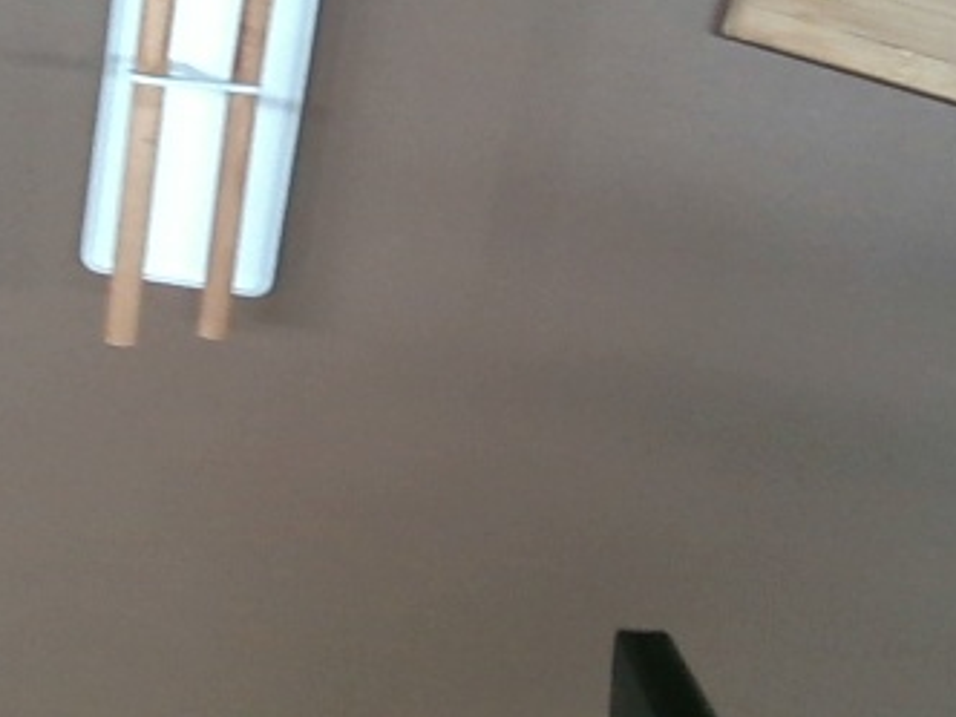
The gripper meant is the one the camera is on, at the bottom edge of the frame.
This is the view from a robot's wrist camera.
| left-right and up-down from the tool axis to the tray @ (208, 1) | Left 5.8 centimeters and up 15.5 centimeters. |
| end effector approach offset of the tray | 36.6 centimeters. |
